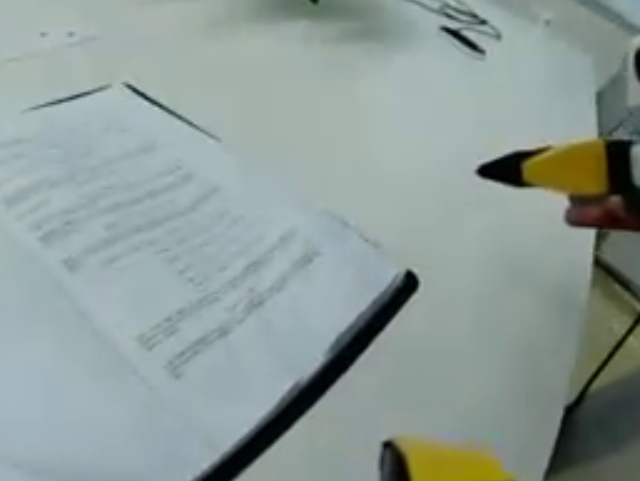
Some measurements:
What is the distance between the camera and point (168,63)? Give it in cm. Answer in JSON.
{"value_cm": 51.8}

What is the distance between the camera and point (83,407)? Give it in cm. Answer in JSON.
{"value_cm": 20.7}

What is the distance between the camera and point (23,103)? Give it in cm. Answer in JSON.
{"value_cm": 38.5}

What is the distance between the camera and point (501,427)? Give it in cm. Answer in JSON.
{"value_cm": 29.2}

What is the distance between the camera and point (519,257)? Give it in cm. Answer in JSON.
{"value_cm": 43.6}

